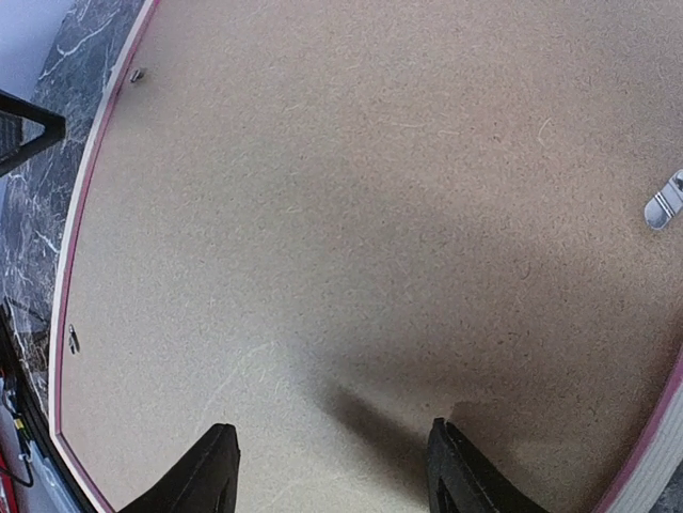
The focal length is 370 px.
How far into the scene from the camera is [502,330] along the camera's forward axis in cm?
9.1

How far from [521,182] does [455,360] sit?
53 millimetres

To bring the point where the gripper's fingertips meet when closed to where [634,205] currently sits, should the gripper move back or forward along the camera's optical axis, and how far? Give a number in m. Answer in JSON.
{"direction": "back", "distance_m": 0.019}

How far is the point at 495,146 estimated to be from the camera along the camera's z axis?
94 millimetres

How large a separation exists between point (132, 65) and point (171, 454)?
237 millimetres

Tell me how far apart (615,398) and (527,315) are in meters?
0.036

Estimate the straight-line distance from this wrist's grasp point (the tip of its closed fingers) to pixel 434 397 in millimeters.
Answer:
32

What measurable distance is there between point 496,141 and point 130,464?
0.792 feet

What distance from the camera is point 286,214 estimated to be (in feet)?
0.415

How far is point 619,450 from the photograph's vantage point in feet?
0.231

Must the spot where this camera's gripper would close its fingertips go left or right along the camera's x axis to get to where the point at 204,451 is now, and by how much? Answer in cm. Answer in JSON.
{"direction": "left", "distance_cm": 3.0}

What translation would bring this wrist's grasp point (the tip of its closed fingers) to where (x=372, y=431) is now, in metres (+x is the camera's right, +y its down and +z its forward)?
(0.013, 0.003, 0.013)

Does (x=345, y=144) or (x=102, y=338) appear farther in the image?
(x=102, y=338)

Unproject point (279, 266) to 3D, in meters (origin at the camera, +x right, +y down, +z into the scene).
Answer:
(-0.018, 0.003, 0.126)

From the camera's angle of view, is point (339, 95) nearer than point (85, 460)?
Yes

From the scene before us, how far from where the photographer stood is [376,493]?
4.08 inches

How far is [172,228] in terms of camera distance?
0.156 m

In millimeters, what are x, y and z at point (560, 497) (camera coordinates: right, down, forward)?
(67, 70, 76)

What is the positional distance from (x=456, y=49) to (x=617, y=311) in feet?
0.302

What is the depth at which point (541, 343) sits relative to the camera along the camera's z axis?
8.6 cm

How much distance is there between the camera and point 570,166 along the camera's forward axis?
8.4 cm

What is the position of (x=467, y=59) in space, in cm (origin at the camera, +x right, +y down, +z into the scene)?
(4.3, -6.2, 9.9)

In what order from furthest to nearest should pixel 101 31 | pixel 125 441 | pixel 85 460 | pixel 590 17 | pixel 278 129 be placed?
pixel 101 31, pixel 85 460, pixel 125 441, pixel 278 129, pixel 590 17

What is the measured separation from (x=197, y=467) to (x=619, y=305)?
0.111 metres

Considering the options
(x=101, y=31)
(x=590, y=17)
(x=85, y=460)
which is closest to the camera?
(x=590, y=17)

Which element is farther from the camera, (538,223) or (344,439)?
(344,439)

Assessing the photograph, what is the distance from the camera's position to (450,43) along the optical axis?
0.332 feet
